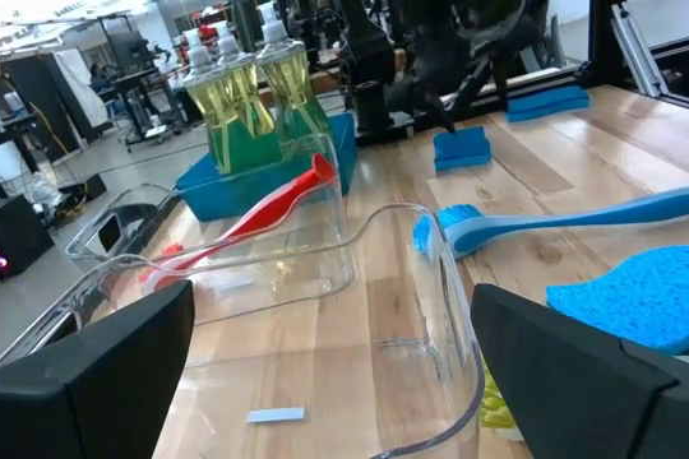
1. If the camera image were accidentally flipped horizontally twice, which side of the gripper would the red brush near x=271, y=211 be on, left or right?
left
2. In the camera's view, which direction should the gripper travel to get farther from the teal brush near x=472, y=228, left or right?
left
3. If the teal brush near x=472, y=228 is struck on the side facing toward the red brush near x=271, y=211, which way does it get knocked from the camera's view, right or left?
right
